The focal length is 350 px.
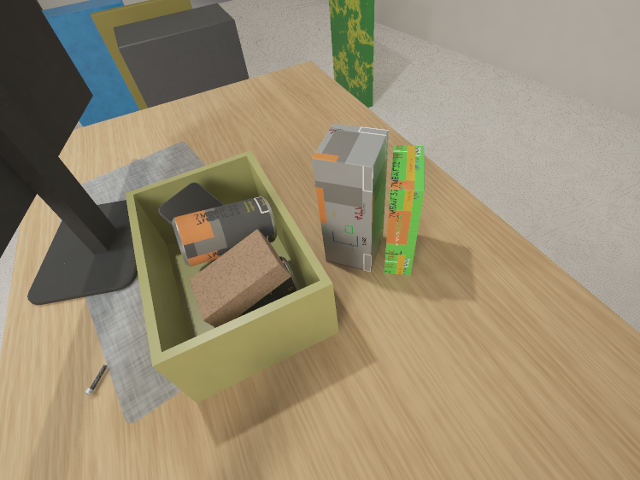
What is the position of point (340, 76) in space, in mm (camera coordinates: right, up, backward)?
(145, 1152, -2487)

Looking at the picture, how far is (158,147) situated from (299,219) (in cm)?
43.9

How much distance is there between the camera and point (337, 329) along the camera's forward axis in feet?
1.555

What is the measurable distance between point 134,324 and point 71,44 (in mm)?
2287

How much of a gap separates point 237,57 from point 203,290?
1.590m

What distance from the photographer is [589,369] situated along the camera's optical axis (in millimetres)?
417

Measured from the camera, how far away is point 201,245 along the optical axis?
1.423ft

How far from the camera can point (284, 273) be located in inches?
16.38

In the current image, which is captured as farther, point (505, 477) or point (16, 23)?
point (16, 23)

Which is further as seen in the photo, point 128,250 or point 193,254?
point 128,250

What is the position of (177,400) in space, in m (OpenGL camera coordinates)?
(-0.180, -0.202, -0.444)

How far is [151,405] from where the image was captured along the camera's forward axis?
443mm

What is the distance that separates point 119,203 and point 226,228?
380 millimetres

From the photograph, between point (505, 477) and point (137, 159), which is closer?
point (505, 477)

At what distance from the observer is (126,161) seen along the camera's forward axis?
2.661 ft

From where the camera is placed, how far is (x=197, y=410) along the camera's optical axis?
0.433m

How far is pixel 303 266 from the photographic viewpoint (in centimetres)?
47.1
